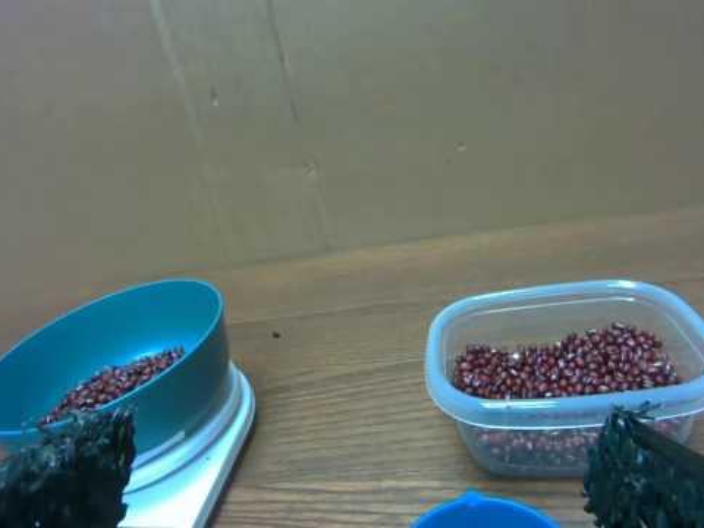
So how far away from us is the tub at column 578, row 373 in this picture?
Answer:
29.0 centimetres
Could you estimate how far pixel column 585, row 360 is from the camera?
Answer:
29.9 centimetres
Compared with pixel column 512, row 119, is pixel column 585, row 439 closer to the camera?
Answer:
Yes
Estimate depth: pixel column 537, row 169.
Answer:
56.3 centimetres
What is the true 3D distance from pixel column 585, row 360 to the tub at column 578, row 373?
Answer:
1.4 centimetres
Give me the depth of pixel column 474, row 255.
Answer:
54.8 centimetres
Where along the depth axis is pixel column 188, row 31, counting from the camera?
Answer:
55.8 centimetres
